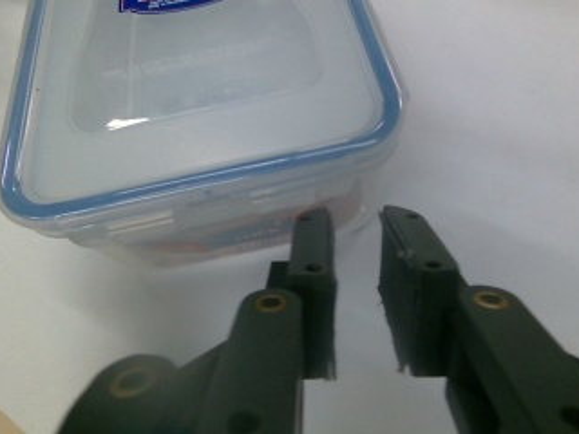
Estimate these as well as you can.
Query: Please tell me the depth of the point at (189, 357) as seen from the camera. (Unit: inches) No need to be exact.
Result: 6 in
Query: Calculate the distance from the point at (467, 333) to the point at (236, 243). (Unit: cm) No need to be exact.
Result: 12 cm
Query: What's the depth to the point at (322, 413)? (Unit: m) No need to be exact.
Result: 0.14 m
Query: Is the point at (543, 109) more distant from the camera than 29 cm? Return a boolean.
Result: False
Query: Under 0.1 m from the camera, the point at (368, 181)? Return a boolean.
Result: False
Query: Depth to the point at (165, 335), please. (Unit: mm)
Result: 160 mm
